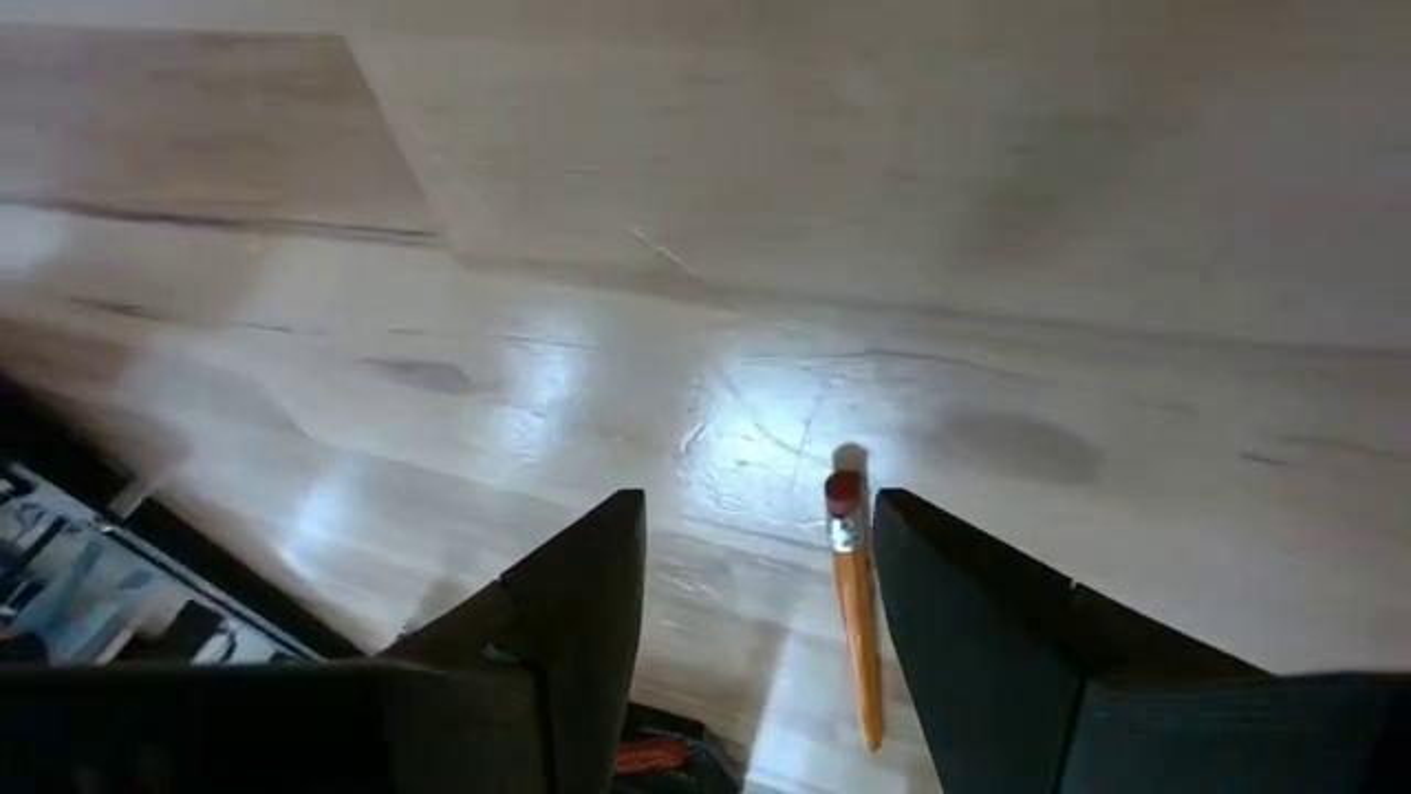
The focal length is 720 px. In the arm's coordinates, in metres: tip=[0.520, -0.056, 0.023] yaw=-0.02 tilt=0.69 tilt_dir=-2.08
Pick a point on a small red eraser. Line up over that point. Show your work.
Small red eraser: at (845, 481)
Where the gripper would land: (830, 376)
Offset right in the picture ≈ 0.008 m
Offset up in the picture ≈ -0.028 m
Picture right, in the arm's axes = (cos(yaw), sin(yaw)) = (cos(-0.02), sin(-0.02)) = (1.000, -0.020)
Picture up, in the arm's axes = (-sin(yaw), cos(yaw)) = (0.020, 1.000)
Move = offset right * picture right + offset up * picture up = 0.008 * (1.000, -0.020) + (-0.028) * (0.020, 1.000) = (0.007, -0.028) m
Goal = tip + move = (0.520, -0.056) + (0.007, -0.028) = (0.527, -0.084) m
Distance to move = sqrt(0.007^2 + (-0.028)^2) = 0.029 m
Lined up before moving (within 0.02 m)? 0.029 >= 0.02, so no
